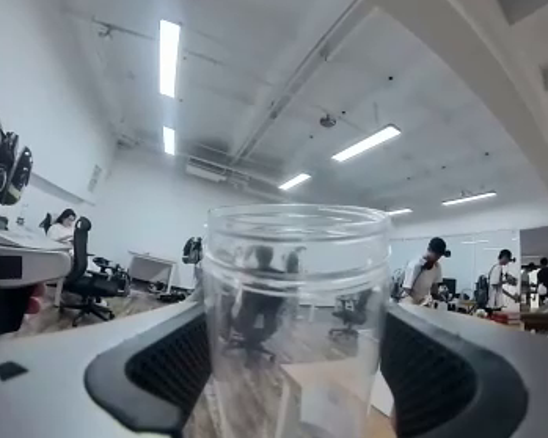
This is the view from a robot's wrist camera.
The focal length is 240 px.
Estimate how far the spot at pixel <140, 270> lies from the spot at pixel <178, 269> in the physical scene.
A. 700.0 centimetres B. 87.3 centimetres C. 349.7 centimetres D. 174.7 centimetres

B

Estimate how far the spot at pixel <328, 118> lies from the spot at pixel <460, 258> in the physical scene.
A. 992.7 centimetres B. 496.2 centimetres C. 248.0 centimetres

B

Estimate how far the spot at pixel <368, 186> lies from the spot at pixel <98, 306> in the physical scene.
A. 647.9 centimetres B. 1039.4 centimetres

A

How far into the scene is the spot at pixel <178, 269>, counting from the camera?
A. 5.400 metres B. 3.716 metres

A

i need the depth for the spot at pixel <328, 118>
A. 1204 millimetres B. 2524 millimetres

B

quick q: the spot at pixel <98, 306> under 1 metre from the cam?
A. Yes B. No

B

